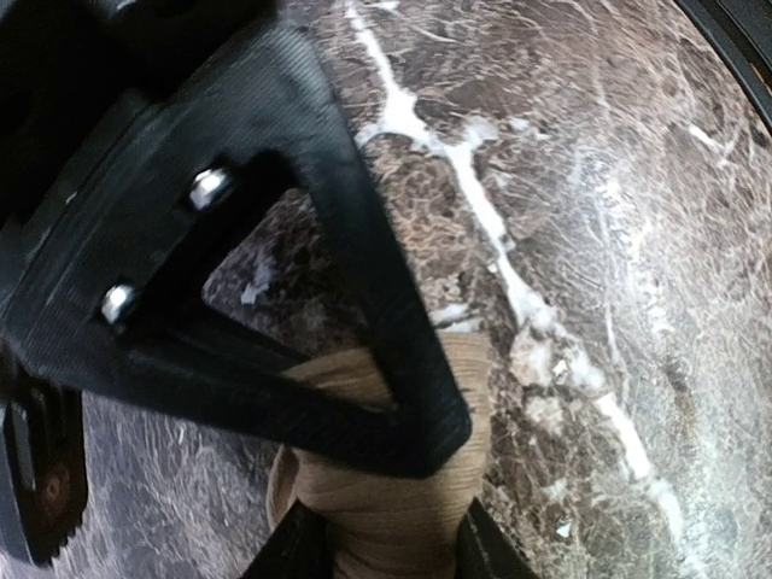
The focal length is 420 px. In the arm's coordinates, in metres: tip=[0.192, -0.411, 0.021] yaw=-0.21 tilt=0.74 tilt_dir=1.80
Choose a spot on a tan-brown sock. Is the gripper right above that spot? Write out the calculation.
Tan-brown sock: pixel (392, 527)
Spot straight below the gripper: (384, 507)
Error right in the image ~ 0.007 m
Error up in the image ~ 0.000 m
Image right, in the arm's axes = (cos(yaw), sin(yaw)) = (cos(-0.21), sin(-0.21)) = (0.978, -0.208)
Image up, in the arm's axes = (-sin(yaw), cos(yaw)) = (0.208, 0.978)
Move = error right * image right + error up * image up = 0.007 * (0.978, -0.208) + 0.000 * (0.208, 0.978) = (0.007, -0.001) m
Goal = tip + move = (0.192, -0.411) + (0.007, -0.001) = (0.199, -0.412) m
Length of the move = sqrt(0.007**2 + (-0.001)**2) = 0.007 m
Lined up (within 0.02 m)? 0.007 < 0.02, so yes
